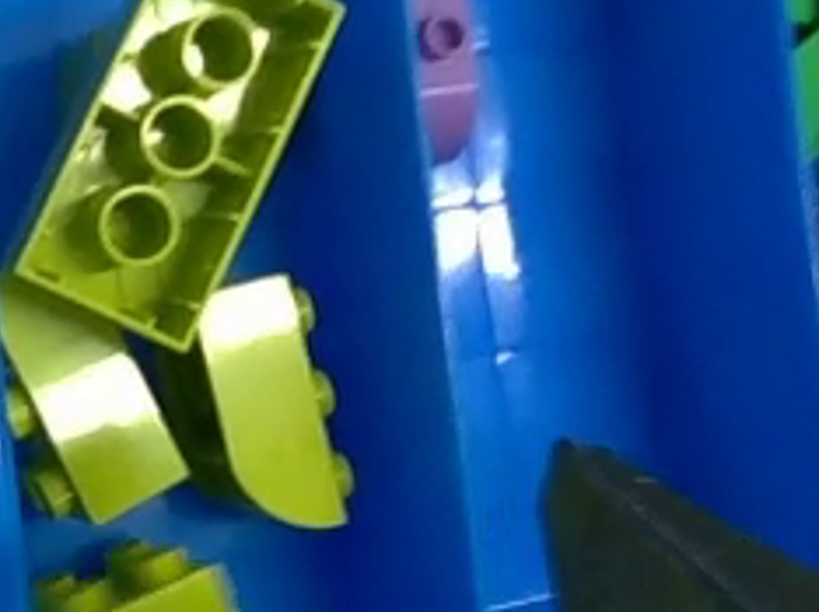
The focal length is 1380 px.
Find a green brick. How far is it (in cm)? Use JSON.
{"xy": [173, 152], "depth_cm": 22.6}
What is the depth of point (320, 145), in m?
0.261
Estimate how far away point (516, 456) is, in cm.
30.1
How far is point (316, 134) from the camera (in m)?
0.263
